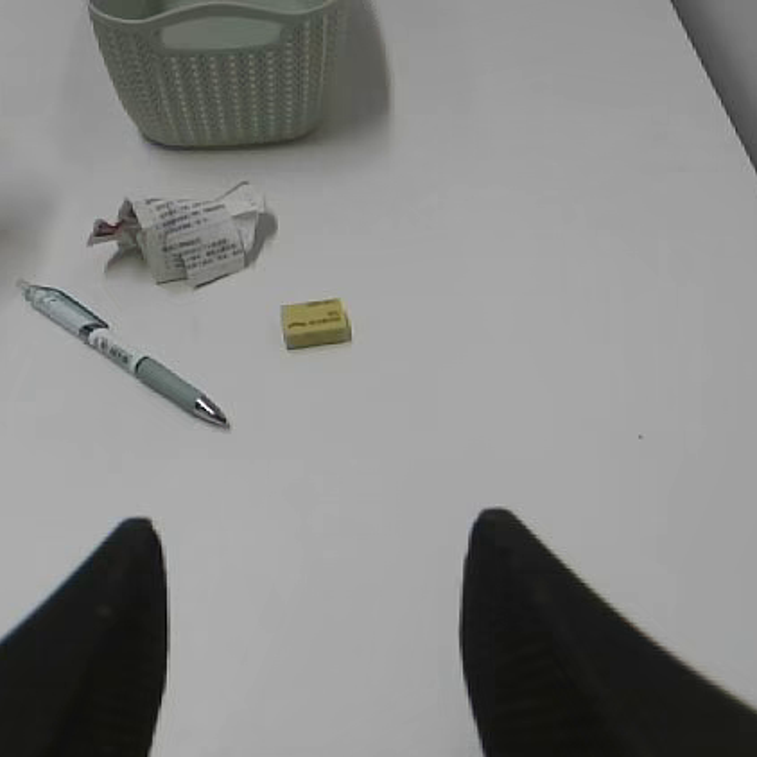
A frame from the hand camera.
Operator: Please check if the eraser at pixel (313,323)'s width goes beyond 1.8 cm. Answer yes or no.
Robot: yes
